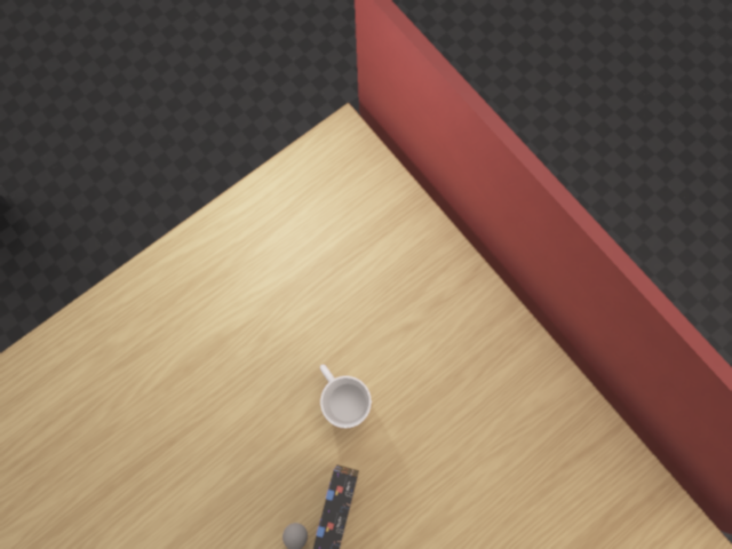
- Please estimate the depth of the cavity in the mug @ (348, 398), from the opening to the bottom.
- 0.076 metres
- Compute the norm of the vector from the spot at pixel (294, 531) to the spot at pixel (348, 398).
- 0.220 metres
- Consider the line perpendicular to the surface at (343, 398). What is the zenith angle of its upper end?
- 0 deg
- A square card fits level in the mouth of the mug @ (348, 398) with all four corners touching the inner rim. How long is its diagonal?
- 0.074 metres
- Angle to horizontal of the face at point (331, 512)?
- 0 deg
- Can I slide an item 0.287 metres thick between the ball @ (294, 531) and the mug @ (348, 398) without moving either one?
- No
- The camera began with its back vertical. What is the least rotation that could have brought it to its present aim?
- 77 deg
